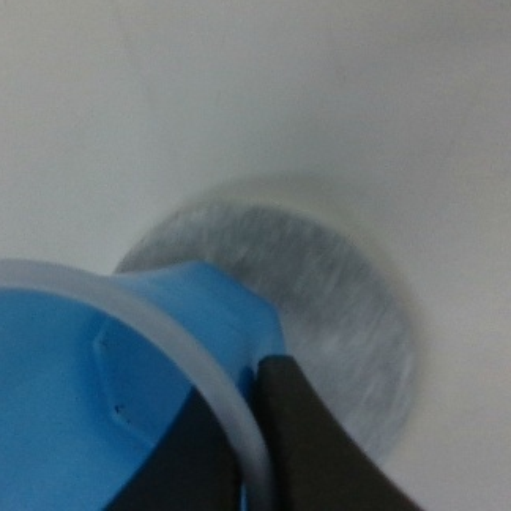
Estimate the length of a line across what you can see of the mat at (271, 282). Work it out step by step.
Physical span ~ 7.9 cm
Opposite edges: (177, 213), (414, 387)
Span in pixels = sqrt((414 - 177)**2 + (387 - 213)**2) = 294 px
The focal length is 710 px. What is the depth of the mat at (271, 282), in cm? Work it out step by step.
Depth = focal length * physical span / span in pixels = 710 * 7.9 / 294 = 19.1 cm
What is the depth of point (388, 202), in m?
0.191
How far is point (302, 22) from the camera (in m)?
0.197
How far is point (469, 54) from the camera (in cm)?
18.7
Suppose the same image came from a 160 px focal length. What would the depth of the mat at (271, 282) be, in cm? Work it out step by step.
Depth = focal length * physical span / span in pixels = 160 * 7.9 / 294 = 4.3 cm
